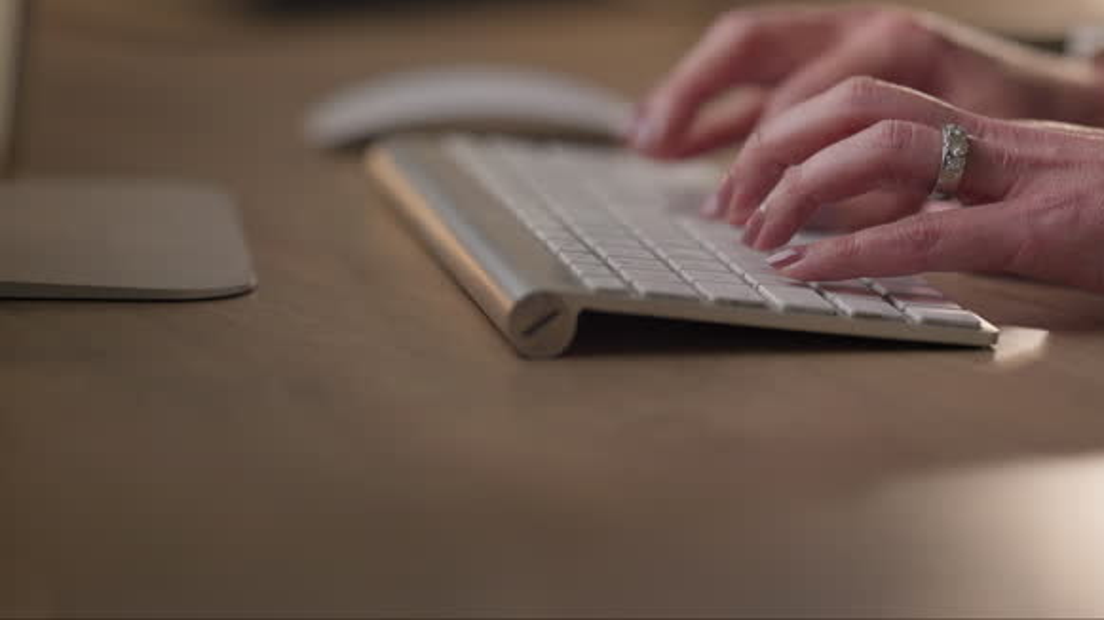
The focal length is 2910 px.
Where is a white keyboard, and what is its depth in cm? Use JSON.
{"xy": [628, 250], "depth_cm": 77.8}
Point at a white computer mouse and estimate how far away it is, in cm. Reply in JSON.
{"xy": [468, 107], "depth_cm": 103.1}
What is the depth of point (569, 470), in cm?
67.1
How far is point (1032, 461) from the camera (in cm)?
68.7
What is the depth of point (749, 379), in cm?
72.9
